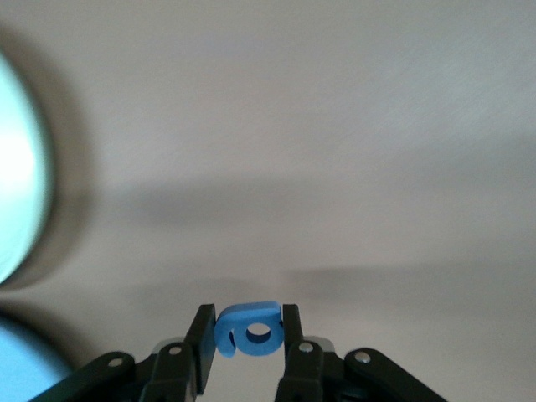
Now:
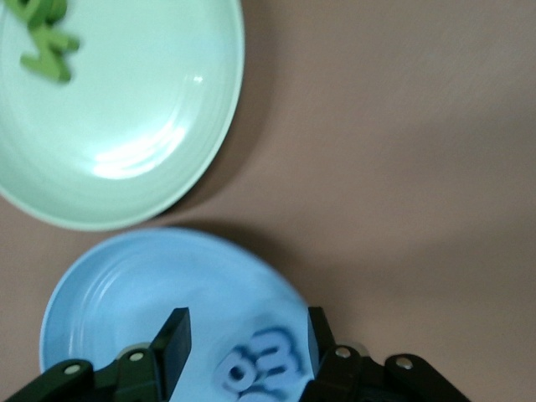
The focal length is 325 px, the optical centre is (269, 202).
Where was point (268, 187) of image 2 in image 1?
[45, 300]
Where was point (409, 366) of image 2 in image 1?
on the gripper
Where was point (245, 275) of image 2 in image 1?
[15, 364]
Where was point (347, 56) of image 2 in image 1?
[113, 222]
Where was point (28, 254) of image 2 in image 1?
out of view
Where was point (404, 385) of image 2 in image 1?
on the gripper
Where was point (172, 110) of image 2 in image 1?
out of view
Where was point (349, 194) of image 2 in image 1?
[104, 322]
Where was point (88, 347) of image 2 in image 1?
out of view
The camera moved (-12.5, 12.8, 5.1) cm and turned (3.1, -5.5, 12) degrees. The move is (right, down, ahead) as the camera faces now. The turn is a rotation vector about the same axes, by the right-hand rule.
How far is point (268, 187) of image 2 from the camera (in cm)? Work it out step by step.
In image 1: (45, 300)
Lens distortion: small
Corrected for the turn = (45, 300) rotated by (-3.1, 5.5, -12) degrees = (110, 353)
Parallax in y = 353 - 187 = 166 px
Pixels from centre = 353 - 202 = 151 px
Depth = (focal length × move down - pixels from centre × move ahead) / parallax = (325 × 12.8 - 151 × 5.1) / 166 = (4160 - 770.1) / 166 = 3389.9 / 166 = 20.4 cm
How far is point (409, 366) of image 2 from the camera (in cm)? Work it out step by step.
In image 1: it moves with the camera, so can't triangulate
Depth ≈ 10.1 cm
